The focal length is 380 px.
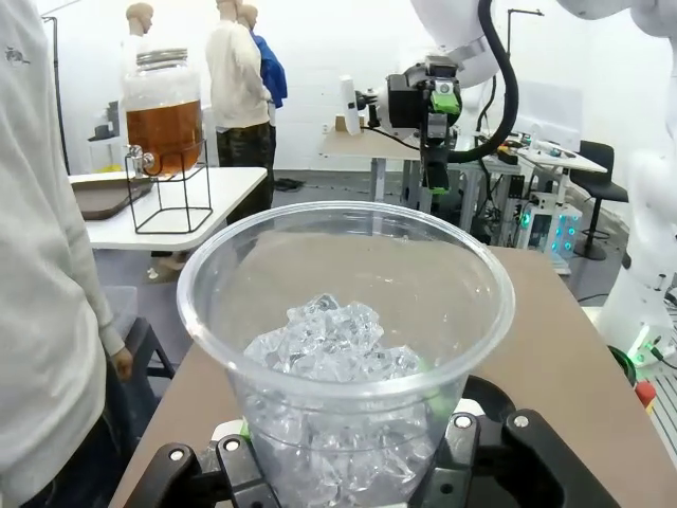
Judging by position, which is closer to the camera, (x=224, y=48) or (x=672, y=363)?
(x=672, y=363)

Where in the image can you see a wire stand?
[168, 201]

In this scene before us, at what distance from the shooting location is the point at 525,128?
2.271 m

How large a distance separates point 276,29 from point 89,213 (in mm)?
3479

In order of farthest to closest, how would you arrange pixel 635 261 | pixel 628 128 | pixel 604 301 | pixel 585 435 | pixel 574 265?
pixel 628 128 > pixel 574 265 > pixel 604 301 > pixel 635 261 > pixel 585 435

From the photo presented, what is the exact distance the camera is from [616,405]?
1.258ft

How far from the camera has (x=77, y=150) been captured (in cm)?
344.1

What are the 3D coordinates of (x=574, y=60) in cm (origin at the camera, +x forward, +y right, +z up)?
(340.5, 266.2, 249.7)

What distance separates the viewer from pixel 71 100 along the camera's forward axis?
312.6cm

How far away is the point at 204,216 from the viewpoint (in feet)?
2.649

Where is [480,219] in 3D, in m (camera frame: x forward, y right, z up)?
(2.552, 0.938, 0.386)

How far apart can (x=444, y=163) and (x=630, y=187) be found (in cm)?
46.9

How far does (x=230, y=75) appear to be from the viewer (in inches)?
70.37

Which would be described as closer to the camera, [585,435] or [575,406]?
[585,435]

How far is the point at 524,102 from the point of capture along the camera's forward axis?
2171 mm

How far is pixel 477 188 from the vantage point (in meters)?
2.375

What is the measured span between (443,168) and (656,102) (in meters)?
3.711

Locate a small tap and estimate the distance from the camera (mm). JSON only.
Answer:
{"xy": [136, 161], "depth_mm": 626}

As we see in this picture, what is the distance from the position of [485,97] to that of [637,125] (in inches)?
86.12
